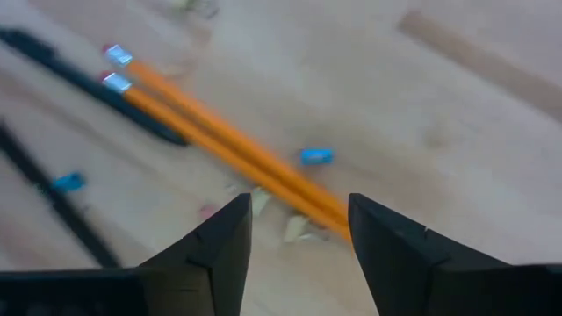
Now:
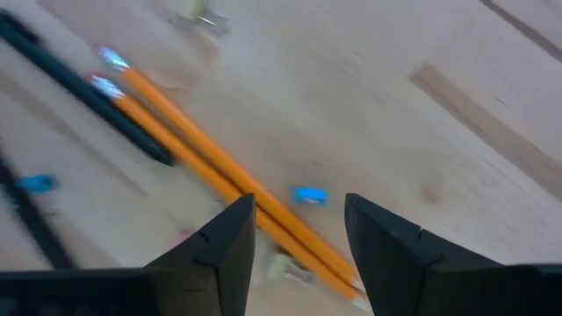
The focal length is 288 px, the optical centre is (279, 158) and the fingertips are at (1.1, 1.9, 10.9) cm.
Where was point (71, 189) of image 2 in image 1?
[98, 183]
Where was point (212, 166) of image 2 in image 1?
[222, 143]
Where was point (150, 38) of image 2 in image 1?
[148, 31]
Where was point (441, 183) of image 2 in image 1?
[443, 128]
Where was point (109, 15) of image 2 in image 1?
[109, 15]
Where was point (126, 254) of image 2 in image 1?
[153, 235]
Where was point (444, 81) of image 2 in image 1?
[430, 25]
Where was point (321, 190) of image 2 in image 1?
[328, 150]
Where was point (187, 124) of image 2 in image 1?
[193, 106]
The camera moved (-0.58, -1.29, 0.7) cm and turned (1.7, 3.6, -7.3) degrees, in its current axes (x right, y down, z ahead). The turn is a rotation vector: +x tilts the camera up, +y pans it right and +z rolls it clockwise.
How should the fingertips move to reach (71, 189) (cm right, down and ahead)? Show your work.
Same point in image 1: (98, 183)
Lens distortion: small
With the camera's turn undone = (98, 183) rotated by (-1.7, -3.6, 7.3) degrees = (69, 167)
Disparity in y = 167 - 189 = -22 px
Pixels from centre = 167 - 158 = 9 px
Depth = (focal length · move down - pixels from centre · move ahead) / disparity = (288 · (-1.29) - 9 · 0.7) / (-22) = (-371.52 - 6.3) / (-22) = -377.82 / (-22) = 17.2 cm
Right of the camera ≈ -12.6 cm
Down from the camera ≈ 1.8 cm
Offset = (right, down, depth) - fingertips = (-12.6, 1.8, 17.2) - (1.1, 1.9, 10.9) = (-13.7, -0.1, 6.3) cm
Between the fingers? no
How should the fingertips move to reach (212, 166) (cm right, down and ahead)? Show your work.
Same point in image 1: (222, 143)
Lens distortion: small
With the camera's turn undone = (222, 143) rotated by (-1.7, -3.6, 7.3) degrees = (205, 143)
Disparity in y = 143 - 166 = -23 px
Pixels from centre = 143 - 158 = -15 px
Depth = (focal length · move down - pixels from centre · move ahead) / disparity = (288 · (-1.29) - (-15) · 0.7) / (-23) = (-371.52 - (-10.5)) / (-23) = -361.02 / (-23) = 15.7 cm
Right of the camera = (x - centre x) · depth / focal length = (212 - 279) · 15.7 / 288 = -3.7 cm
Down from the camera = (y - centre y) · depth / focal length = (166 - 158) · 15.7 / 288 = 0.4 cm
Offset = (right, down, depth) - fingertips = (-3.7, 0.4, 15.7) - (1.1, 1.9, 10.9) = (-4.8, -1.5, 4.8) cm
Between the fingers? no
